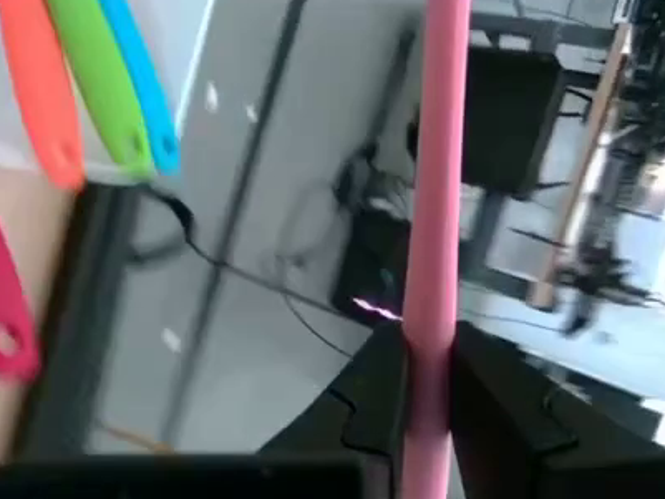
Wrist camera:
What is the range offset of the spot at (x=640, y=348) behind the spot at (x=418, y=431)?
Answer: 285 cm
What is the depth value of the spot at (x=529, y=264)?
Answer: 228 cm
How far from the camera would you say the spot at (x=271, y=164) is?
Answer: 179 cm
What distance is the spot at (x=380, y=40) from the camera at?
Answer: 210 cm
From where this photo was taken, how far away is the spot at (x=533, y=211)?
Answer: 227 cm
